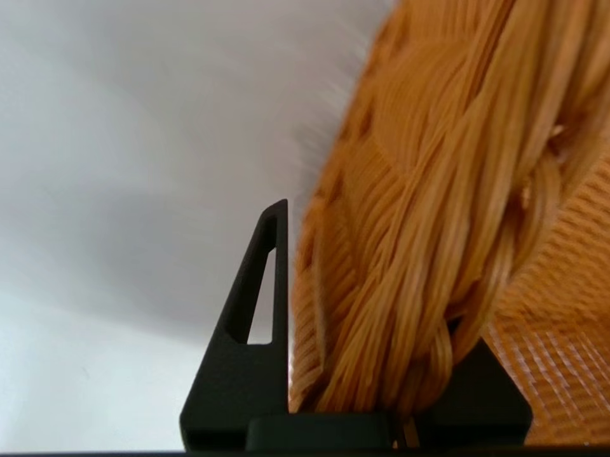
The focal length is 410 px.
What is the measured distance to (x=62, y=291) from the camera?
0.539 feet

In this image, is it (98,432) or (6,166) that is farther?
(98,432)

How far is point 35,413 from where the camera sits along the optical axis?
0.634 ft

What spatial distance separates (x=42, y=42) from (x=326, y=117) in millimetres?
96

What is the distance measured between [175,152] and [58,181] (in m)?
0.041

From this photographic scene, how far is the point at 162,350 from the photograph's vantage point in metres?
0.196

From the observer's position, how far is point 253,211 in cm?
17.3

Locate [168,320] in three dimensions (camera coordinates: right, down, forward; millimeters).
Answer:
(-63, 43, 188)

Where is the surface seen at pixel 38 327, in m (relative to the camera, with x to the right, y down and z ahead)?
(-0.112, 0.042, 0.170)

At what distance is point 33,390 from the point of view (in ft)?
0.610

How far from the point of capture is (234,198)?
166 millimetres

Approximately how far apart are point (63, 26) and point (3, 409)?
0.567 feet

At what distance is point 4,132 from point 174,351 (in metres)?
0.119

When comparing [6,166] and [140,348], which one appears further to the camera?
[140,348]

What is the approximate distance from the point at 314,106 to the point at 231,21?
0.042 metres

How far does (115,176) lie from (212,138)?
3.8 cm

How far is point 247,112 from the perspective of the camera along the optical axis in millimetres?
150

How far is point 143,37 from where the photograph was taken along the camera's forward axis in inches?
5.03

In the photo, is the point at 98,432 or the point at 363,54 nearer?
the point at 363,54

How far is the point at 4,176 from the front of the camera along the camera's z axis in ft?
0.446

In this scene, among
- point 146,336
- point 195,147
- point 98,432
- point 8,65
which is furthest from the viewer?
point 98,432

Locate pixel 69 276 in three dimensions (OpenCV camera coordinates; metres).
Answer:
(-0.094, 0.019, 0.162)

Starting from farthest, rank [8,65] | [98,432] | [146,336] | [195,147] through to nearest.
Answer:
1. [98,432]
2. [146,336]
3. [195,147]
4. [8,65]
